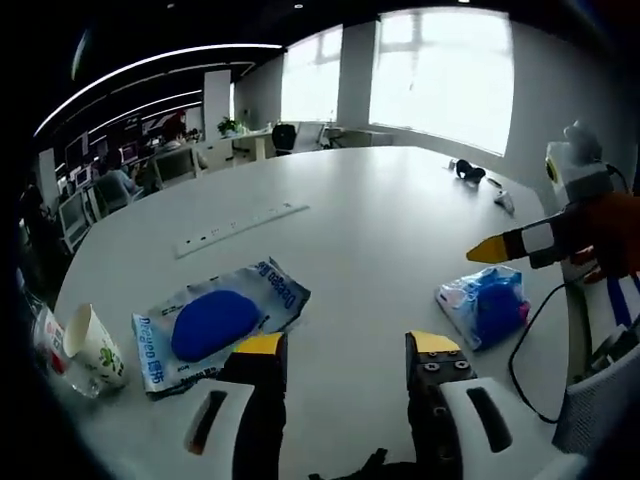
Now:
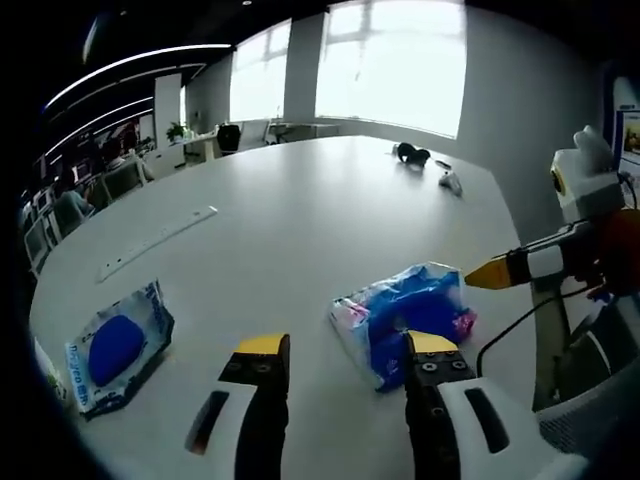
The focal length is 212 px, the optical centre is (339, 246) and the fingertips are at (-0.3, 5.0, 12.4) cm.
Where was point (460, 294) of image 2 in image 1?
[522, 290]
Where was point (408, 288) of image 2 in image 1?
[486, 283]
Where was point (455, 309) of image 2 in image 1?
[517, 300]
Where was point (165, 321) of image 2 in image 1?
[297, 296]
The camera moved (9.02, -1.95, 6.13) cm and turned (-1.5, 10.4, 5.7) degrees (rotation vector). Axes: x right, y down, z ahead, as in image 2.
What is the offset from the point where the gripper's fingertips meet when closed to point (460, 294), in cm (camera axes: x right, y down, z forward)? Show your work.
Same point in image 1: (522, 290)
Lens distortion: too large to triangulate
Estimated depth ~ 19.5 cm
Right of the camera ~ 12.8 cm
Down from the camera ~ 5.1 cm
Offset = (right, down, depth) - fingertips = (12.8, 5.1, 19.5) - (-0.3, 5.0, 12.4) = (13.1, 0.1, 7.1) cm
Between the fingers? no
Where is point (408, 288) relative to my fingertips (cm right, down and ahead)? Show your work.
Same point in image 1: (486, 283)
Lens distortion: too large to triangulate
Estimated depth ~ 20.5 cm
Right of the camera ~ 7.0 cm
Down from the camera ~ 4.3 cm
Offset = (right, down, depth) - fingertips = (7.0, 4.3, 20.5) - (-0.3, 5.0, 12.4) = (7.3, -0.7, 8.1) cm
Between the fingers? no
